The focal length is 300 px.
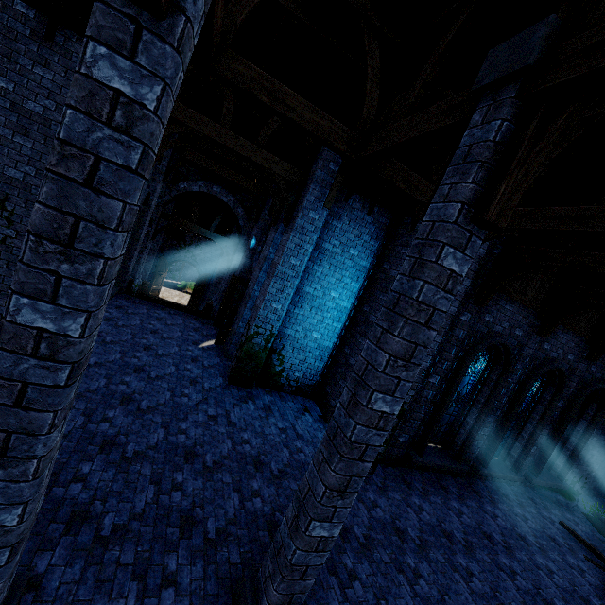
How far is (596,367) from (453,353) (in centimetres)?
702

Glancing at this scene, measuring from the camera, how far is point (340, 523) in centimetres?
348

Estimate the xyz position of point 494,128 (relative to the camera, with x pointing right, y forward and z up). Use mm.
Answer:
(1802, 2834, 1634)

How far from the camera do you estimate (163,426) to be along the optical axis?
662cm

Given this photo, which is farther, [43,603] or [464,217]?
[43,603]

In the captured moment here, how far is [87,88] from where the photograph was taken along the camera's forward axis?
182 cm

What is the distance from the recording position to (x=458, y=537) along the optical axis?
282 inches

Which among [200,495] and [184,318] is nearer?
[200,495]

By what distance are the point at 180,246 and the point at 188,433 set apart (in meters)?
21.1

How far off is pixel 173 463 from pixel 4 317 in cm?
484

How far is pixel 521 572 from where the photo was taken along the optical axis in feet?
22.7

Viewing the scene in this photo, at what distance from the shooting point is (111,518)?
4.40m

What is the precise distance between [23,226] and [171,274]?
134 feet

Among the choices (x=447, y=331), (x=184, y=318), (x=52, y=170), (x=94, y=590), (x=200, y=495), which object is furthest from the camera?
(x=184, y=318)

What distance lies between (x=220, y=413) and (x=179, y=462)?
7.12 ft

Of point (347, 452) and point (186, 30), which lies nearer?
point (186, 30)

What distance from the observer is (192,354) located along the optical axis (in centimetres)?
1059

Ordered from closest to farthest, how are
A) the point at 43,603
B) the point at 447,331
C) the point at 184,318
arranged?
the point at 43,603
the point at 447,331
the point at 184,318

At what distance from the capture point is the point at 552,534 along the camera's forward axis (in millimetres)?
9070

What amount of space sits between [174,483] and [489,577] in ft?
22.3

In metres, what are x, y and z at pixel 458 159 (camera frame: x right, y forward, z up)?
(1.60, 3.10, 1.47)

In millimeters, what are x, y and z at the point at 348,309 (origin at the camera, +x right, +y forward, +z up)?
(1613, 10641, -249)

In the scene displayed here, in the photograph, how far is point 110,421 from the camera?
20.2 feet
